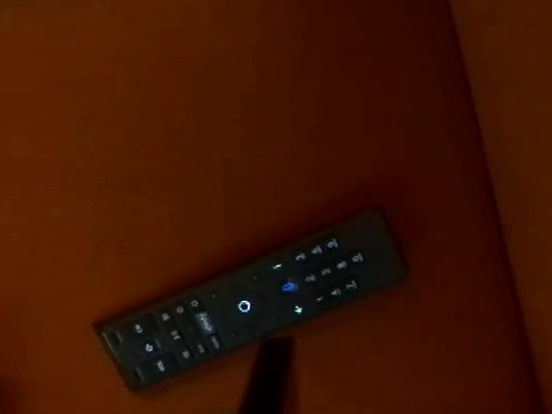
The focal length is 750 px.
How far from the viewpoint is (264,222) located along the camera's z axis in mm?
441

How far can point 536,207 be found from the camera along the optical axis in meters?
0.356

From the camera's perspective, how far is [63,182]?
444 millimetres

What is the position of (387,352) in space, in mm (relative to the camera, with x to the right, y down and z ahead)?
(67, 89, 448)

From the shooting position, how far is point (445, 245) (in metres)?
0.439

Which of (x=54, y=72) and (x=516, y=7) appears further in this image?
(x=54, y=72)

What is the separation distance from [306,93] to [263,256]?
0.312 feet

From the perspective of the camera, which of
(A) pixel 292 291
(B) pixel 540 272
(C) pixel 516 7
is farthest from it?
(A) pixel 292 291

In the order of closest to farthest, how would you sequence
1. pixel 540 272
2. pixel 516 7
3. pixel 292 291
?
pixel 516 7
pixel 540 272
pixel 292 291

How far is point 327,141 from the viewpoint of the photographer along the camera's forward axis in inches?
17.10

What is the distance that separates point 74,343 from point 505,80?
285 mm

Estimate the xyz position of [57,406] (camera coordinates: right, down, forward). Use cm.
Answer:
(-13.0, 12.0, 46.1)

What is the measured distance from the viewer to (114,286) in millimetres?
450

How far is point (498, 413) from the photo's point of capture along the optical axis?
0.450 metres

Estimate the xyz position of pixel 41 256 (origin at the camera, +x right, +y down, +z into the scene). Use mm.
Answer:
(-133, 29, 450)

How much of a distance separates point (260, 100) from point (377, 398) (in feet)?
0.627

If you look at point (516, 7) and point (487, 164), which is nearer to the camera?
point (516, 7)

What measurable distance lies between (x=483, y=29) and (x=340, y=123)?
0.099 m

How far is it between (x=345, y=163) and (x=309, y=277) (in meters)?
0.069

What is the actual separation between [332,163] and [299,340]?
10.8 cm

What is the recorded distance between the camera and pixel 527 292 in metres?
0.413

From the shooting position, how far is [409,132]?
433 millimetres

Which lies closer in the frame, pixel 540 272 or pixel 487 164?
pixel 540 272
